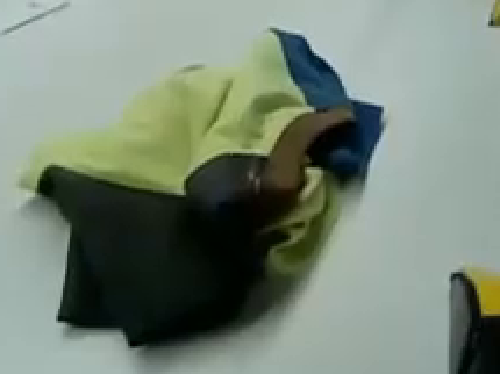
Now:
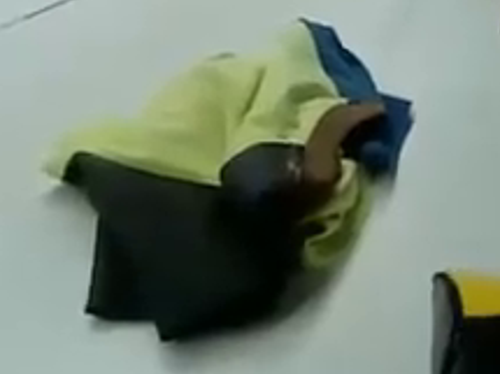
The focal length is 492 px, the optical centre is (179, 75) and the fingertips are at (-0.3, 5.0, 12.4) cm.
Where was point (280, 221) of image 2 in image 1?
[242, 231]
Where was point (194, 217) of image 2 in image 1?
[160, 227]
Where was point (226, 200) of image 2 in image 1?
[192, 210]
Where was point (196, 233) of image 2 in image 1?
[162, 243]
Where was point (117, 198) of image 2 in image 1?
[87, 210]
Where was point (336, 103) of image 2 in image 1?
[302, 112]
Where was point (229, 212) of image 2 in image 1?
[195, 222]
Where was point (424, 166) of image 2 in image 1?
[396, 170]
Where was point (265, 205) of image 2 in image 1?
[225, 215]
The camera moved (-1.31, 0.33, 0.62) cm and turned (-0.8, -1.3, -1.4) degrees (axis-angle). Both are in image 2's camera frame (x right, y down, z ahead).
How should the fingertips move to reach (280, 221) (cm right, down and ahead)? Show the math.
Same point in image 1: (242, 231)
Lens distortion: small
Corrected for the turn = (242, 231) rotated by (0.8, 1.3, 1.4) degrees = (249, 226)
Parallax in x = 249 − 280 = -31 px
Pixels from centre = 249 − 179 = 70 px
Depth = (focal length × move right − pixels from centre × move ahead) / parallax = (492 × (-1.31) − 70 × 0.62) / (-31) = (-644.52 − 43.4) / (-31) = -687.92 / (-31) = 22.2 cm
Right of the camera ≈ 4.8 cm
Down from the camera ≈ 7.0 cm
From the fingertips = (right, down, depth) − fingertips = (4.8, 7.0, 22.2) − (-0.3, 5.0, 12.4) = (5.1, 2.0, 9.8) cm
Would closing now pinch that exact spot? no
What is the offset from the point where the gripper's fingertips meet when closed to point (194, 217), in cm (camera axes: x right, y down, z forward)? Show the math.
Same point in image 1: (160, 227)
Lens distortion: small
Corrected for the turn = (160, 227) rotated by (0.8, 1.3, 1.4) degrees = (168, 219)
Parallax in x = 168 − 194 = -26 px
Pixels from centre = 168 − 179 = -11 px
Depth = (focal length × move right − pixels from centre × move ahead) / parallax = (492 × (-1.31) − (-11) × 0.62) / (-26) = (-644.52 − (-6.82)) / (-26) = -637.7 / (-26) = 24.5 cm
Right of the camera ≈ 0.8 cm
Down from the camera ≈ 7.3 cm
From the fingertips = (right, down, depth) − fingertips = (0.8, 7.3, 24.5) − (-0.3, 5.0, 12.4) = (1.1, 2.3, 12.1) cm
Would closing now pinch that exact spot? no
